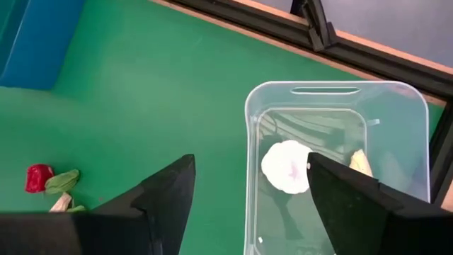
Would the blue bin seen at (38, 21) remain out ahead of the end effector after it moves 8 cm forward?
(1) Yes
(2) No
(1)
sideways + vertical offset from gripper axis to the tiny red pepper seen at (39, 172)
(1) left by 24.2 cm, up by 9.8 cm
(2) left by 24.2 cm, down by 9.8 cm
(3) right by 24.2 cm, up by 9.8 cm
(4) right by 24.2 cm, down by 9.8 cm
(2)
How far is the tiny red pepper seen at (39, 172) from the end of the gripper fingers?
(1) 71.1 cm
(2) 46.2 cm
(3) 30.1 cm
(3)
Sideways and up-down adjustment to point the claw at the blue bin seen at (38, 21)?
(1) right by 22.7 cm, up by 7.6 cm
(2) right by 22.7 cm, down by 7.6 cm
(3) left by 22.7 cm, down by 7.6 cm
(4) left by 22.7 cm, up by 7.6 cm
(4)
